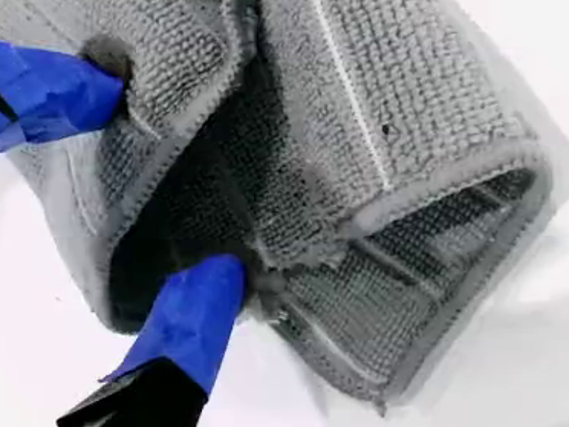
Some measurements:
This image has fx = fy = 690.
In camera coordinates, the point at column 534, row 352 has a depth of 14.2 centimetres.
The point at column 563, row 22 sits 12.2 centimetres from the camera.
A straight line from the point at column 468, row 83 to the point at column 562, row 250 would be 4.1 centimetres long.
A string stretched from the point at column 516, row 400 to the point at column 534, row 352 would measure 1.2 centimetres.
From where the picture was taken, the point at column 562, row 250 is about 13.3 centimetres away.
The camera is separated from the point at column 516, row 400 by 14.6 centimetres.
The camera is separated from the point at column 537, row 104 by 12.8 centimetres.
